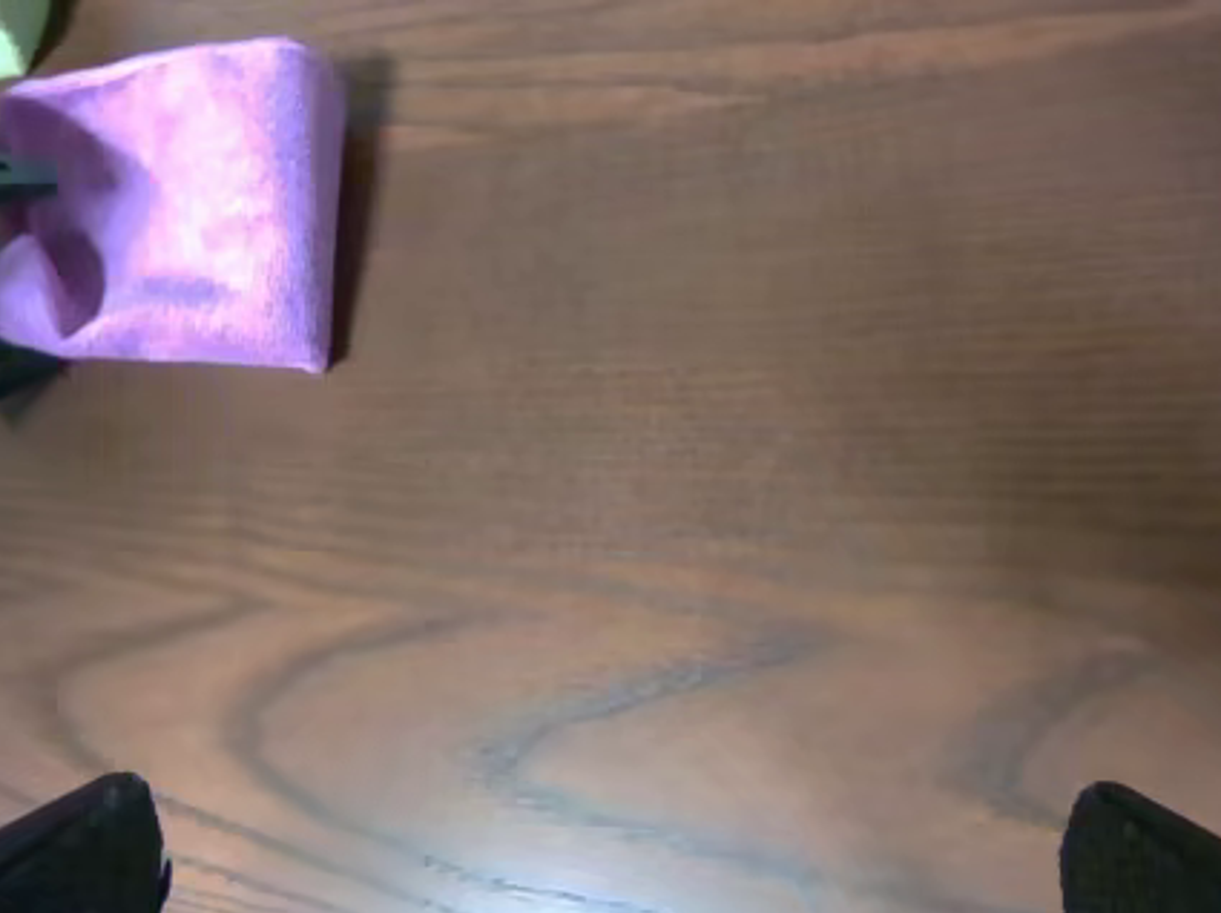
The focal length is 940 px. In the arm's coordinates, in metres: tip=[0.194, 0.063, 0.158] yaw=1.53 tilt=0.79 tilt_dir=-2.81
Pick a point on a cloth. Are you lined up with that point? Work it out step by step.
Cloth: pixel (165, 268)
Where the gripper would land if it went straight down: (817, 820)
Offset right in the picture ≈ -0.227 m
Offset up in the picture ≈ 0.194 m
Picture right, in the arm's axes = (cos(yaw), sin(yaw)) = (cos(1.53), sin(1.53)) = (0.041, 0.999)
Picture up, in the arm's axes = (-sin(yaw), cos(yaw)) = (-0.999, 0.041)
Move = offset right × picture right + offset up × picture up = -0.227 × (0.041, 0.999) + 0.194 × (-0.999, 0.041) = (-0.203, -0.219) m
New position = tip + move = (0.194, 0.063) + (-0.203, -0.219) = (-0.009, -0.156) m
Distance to move = √((-0.203)² + (-0.219)²) = 0.299 m
Lined up (within 0.02 m)? 0.299 ≥ 0.02, so no
